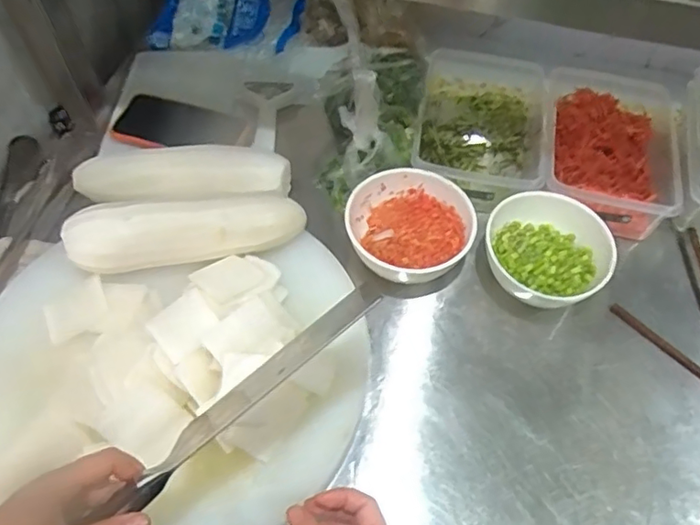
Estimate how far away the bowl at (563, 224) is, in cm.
63.1
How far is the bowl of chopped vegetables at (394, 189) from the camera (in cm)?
63.9
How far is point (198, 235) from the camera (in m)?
0.555
